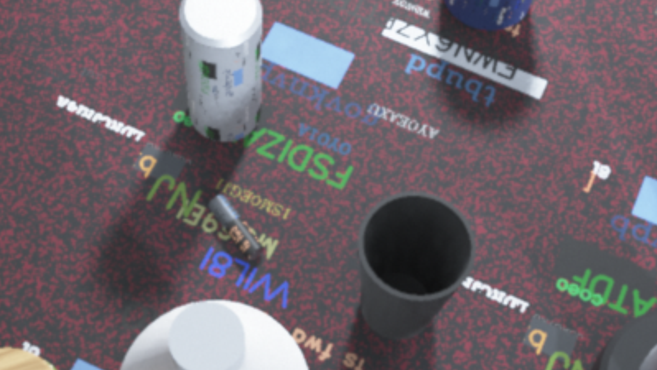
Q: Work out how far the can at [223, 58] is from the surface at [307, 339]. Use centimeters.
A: Between the can at [223, 58] and the surface at [307, 339], the distance is 19.9 centimetres.
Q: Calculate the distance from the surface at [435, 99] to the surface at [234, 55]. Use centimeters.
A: The real-world distance between the surface at [435, 99] and the surface at [234, 55] is approximately 19.5 centimetres.
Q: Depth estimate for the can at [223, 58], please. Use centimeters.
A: From the lens, the can at [223, 58] is about 71.8 centimetres away.
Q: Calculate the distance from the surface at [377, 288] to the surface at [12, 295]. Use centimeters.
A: From the surface at [377, 288] to the surface at [12, 295] it is 26.2 centimetres.
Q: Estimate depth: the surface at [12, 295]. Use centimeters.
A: Along the camera's viewing axis, the surface at [12, 295] is 76.2 centimetres out.
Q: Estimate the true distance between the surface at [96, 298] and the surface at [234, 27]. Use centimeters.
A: The surface at [96, 298] and the surface at [234, 27] sit about 21.2 centimetres from each other.
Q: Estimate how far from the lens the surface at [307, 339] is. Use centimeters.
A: The z-distance from the camera to the surface at [307, 339] is 76.1 centimetres.
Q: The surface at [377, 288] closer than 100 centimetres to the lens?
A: Yes.
